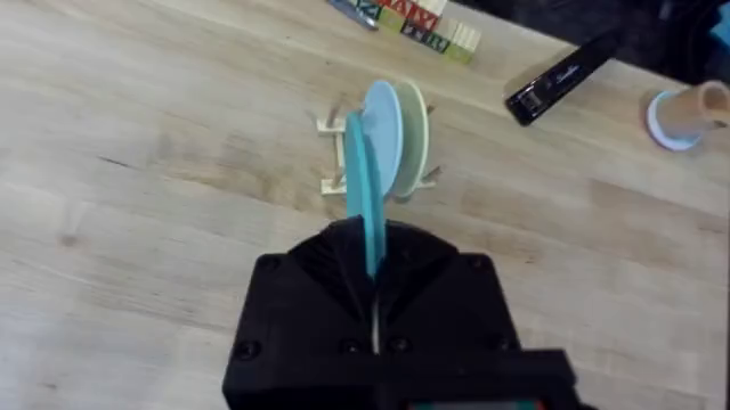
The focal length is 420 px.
Need the closer of the surface at (x=562, y=207) and the cream plate near (x=413, y=144) to the camera.
cream plate near (x=413, y=144)
Measure the surface at (x=146, y=296) to the cream plate near (x=413, y=144), straight line. Measure in inches. Roughly is fine.
11
Range to the surface at (x=10, y=126) in inches? Roughly is fine.
16
The surface at (x=711, y=139) — depth in inches? Roughly is fine.
23
Tell me how far into the scene the surface at (x=205, y=347) sits, measured from the camera. Measure in inches. Roughly is fine.
16
